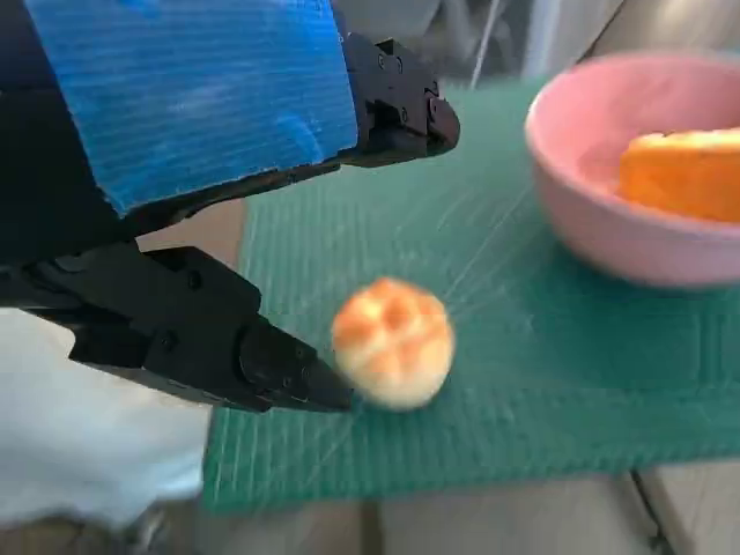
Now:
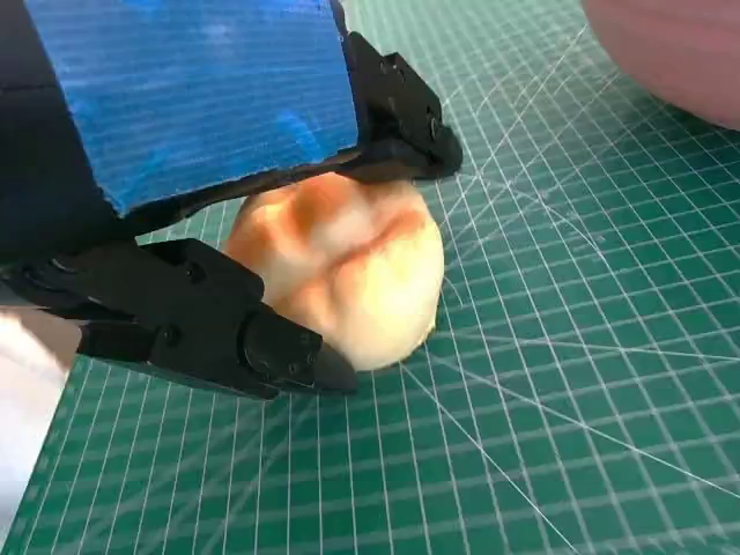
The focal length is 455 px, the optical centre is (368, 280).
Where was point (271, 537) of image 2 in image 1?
[340, 465]
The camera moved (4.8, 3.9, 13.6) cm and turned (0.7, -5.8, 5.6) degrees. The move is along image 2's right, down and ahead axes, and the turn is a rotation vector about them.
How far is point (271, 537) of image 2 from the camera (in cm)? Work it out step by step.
In image 1: (340, 465)
Lens distortion: small
Corrected for the turn = (340, 465) rotated by (-0.7, 5.8, -5.6) degrees = (405, 471)
Disparity in x = 405 - 271 = 134 px
Pixels from centre = 405 - 368 = 37 px
Depth = (focal length * move right - pixels from centre * move ahead) / disparity = (455 * 4.8 - 37 * 13.6) / 134 = (2184 - 503.2) / 134 = 1680.8 / 134 = 12.5 cm
